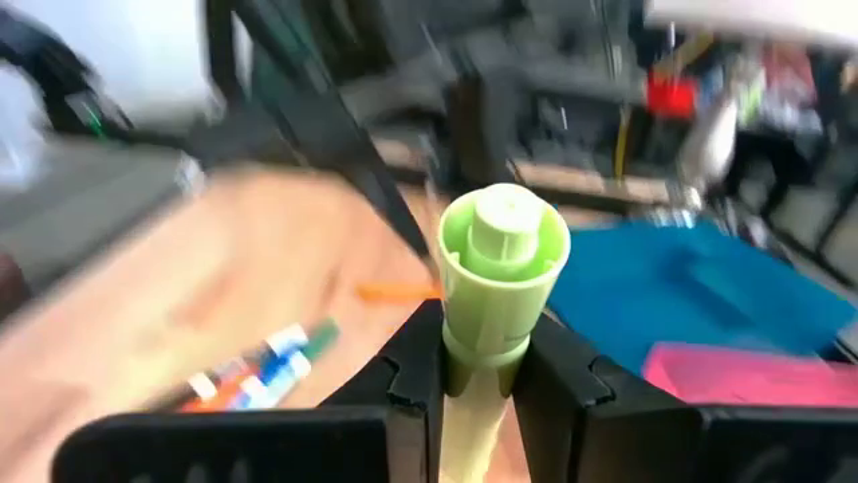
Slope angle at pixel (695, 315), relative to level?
1 deg
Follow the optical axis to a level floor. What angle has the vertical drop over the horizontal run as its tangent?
29 deg
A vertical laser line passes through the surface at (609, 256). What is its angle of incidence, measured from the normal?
72 deg
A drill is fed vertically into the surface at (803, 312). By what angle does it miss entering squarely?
86 deg
